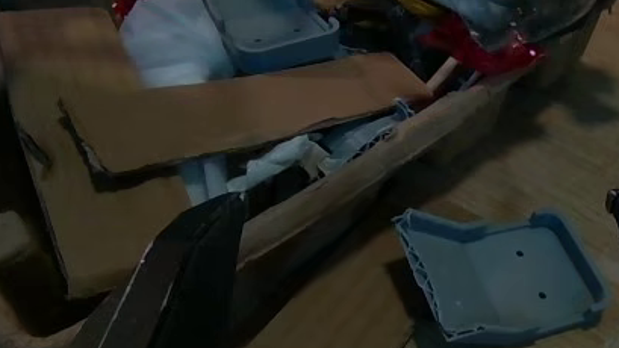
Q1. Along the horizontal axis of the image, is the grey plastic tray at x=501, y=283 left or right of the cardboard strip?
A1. right

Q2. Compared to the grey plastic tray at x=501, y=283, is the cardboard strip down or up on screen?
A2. up

